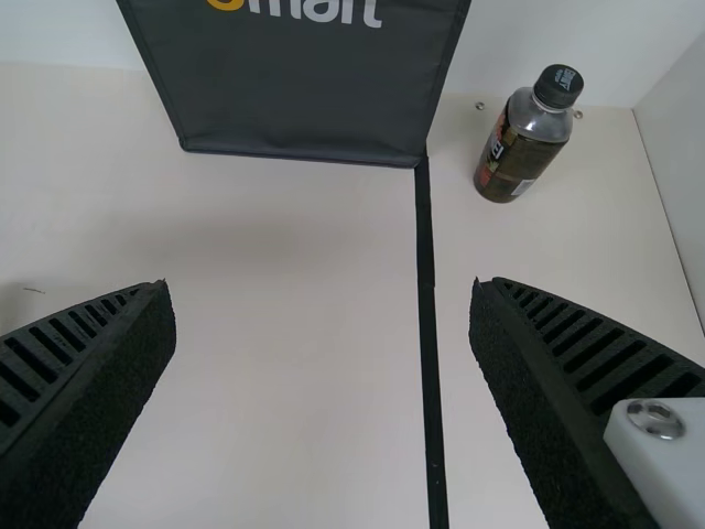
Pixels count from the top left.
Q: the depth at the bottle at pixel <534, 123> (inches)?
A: 16.7 in.
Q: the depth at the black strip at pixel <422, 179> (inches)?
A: 21.1 in.
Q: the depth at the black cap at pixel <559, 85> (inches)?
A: 15.6 in.
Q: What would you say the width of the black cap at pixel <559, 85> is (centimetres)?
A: 4.0 cm.
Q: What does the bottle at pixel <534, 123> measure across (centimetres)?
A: 6.9 cm.
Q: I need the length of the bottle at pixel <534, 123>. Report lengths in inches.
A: 6.5 in.
